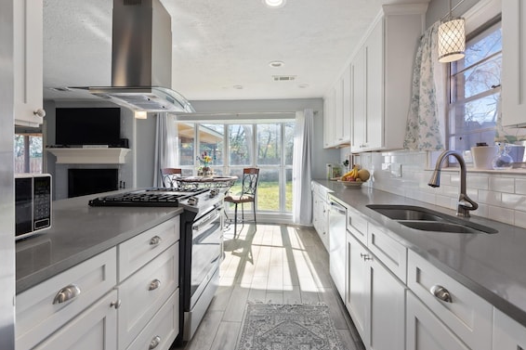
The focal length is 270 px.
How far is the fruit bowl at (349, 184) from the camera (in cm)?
314.6
